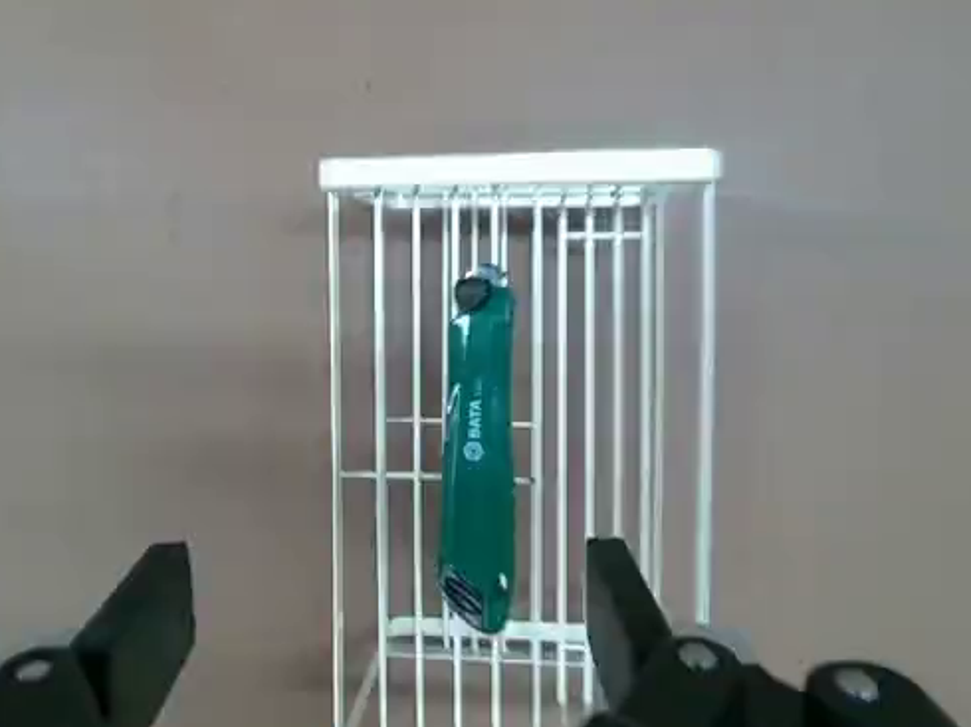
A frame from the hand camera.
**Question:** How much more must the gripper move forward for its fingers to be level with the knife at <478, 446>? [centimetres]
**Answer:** 19.5 centimetres.

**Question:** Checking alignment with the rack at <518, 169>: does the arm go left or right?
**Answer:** Right.

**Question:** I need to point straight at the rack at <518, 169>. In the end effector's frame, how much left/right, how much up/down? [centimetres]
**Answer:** 4.3 centimetres right, 8.3 centimetres up.

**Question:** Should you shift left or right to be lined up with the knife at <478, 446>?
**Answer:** Right.

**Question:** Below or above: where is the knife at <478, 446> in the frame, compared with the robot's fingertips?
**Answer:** Above.

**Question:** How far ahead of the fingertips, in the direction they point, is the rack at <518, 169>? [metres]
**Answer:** 0.190 metres.

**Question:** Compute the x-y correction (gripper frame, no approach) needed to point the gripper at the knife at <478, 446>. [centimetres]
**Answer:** 2.7 centimetres right, 4.4 centimetres down.

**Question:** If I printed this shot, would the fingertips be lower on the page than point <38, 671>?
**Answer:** No.

